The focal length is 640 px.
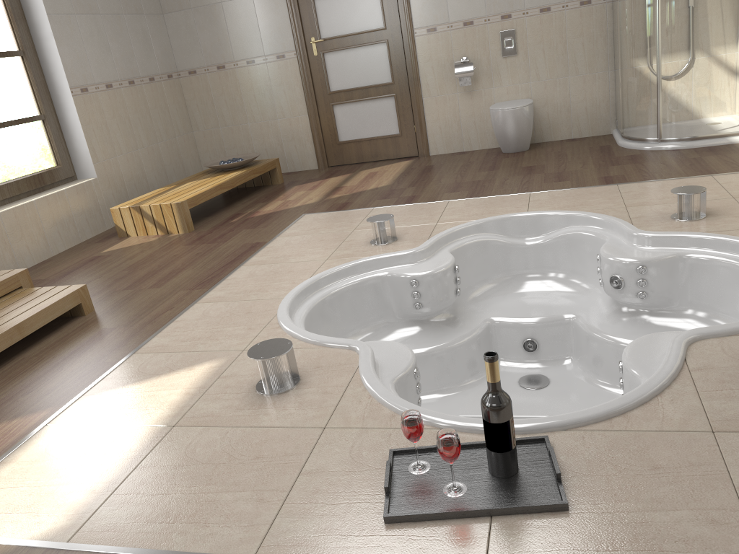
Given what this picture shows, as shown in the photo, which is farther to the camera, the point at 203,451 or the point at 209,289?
the point at 209,289

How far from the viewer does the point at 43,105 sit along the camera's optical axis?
15.2 ft

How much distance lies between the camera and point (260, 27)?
568 cm

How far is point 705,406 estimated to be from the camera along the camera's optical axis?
163 centimetres

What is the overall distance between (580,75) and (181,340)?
158 inches

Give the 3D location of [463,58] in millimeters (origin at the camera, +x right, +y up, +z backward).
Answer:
(784, 1823, -5326)

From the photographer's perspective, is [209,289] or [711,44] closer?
[209,289]

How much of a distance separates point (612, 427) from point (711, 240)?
1.46m

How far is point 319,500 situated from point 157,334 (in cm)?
145

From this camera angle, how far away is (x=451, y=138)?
5.61 meters

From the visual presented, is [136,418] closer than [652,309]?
Yes

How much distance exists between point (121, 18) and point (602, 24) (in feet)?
12.7

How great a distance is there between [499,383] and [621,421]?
43 centimetres

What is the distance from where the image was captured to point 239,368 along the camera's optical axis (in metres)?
2.28

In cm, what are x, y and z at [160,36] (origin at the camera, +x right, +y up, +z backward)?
(-189, 218, -580)

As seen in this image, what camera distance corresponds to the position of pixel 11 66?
14.5 ft

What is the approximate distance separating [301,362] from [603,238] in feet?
5.58

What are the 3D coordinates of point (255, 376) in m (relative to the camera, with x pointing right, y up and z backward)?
(-0.39, -0.34, -2.21)

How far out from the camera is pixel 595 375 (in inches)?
118

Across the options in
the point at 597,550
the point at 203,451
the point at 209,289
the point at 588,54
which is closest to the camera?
the point at 597,550

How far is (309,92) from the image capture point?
5.77 meters

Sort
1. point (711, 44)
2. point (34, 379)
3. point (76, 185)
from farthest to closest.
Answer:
point (76, 185), point (711, 44), point (34, 379)

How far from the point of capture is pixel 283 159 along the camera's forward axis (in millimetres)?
6078
